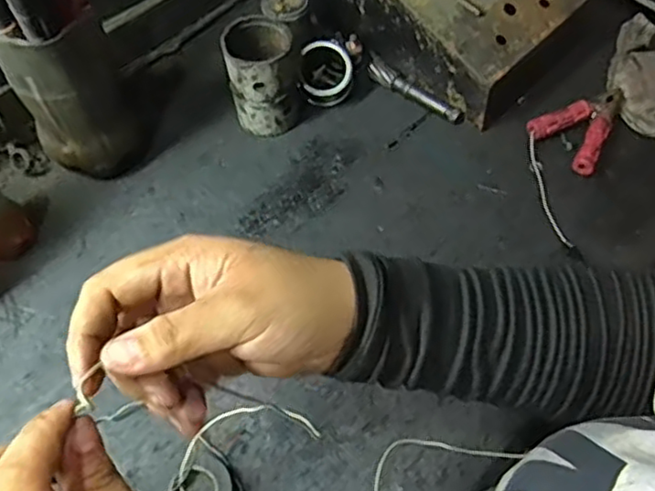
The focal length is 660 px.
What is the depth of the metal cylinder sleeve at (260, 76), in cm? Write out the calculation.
Edge pixels: (250, 15), (278, 136)
Real size ≈ 12.9 cm
Size in the image = sqrt((278 - 250)^2 + (136 - 15)^2) = 124 px
Distance from the camera = focal length * real size / size in the image = 660 * 12.9 / 124 = 68.7 cm
